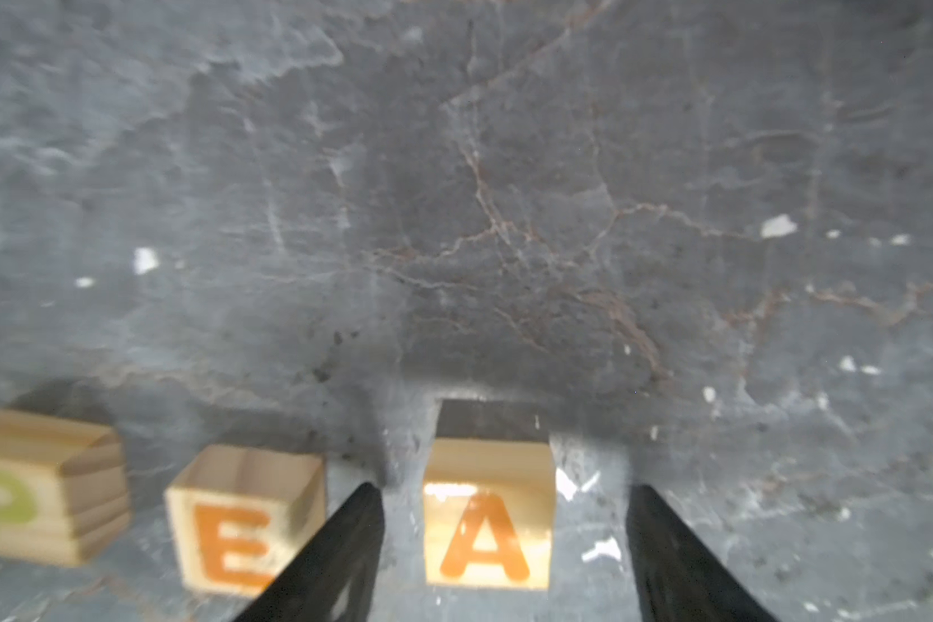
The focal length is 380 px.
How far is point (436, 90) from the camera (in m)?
0.07
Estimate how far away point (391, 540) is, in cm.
10.5
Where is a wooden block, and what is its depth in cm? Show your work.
Location: (491, 471)
Edges: (423, 491), (555, 497)
Size in the image = sqrt((555 - 423)**2 + (497 - 491)**2) = 132 px
Actual size ~ 2.9 cm
Distance from the camera = focal length * actual size / size in the image = 380 * 2.9 / 132 = 8.3 cm
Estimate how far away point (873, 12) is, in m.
0.07
